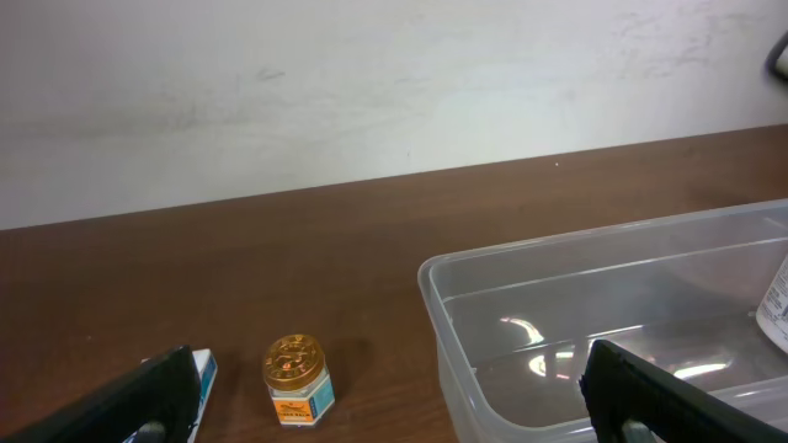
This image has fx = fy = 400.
Query: Seen from the wrist camera, if the arm fetches the small gold-lidded jar @ column 297, row 375 and brings it back to the gripper's starting point, is the trip back a move to the left?
Result: No
Query: After a horizontal flip of this photo, the white bottle @ column 767, row 321 would be on which side of the gripper: left or right?
Result: Left
Query: On the horizontal interval spanning the centers of the white bottle @ column 767, row 321 and the small gold-lidded jar @ column 297, row 375, which end, left or right, is the small gold-lidded jar @ column 297, row 375 at?
Result: Left
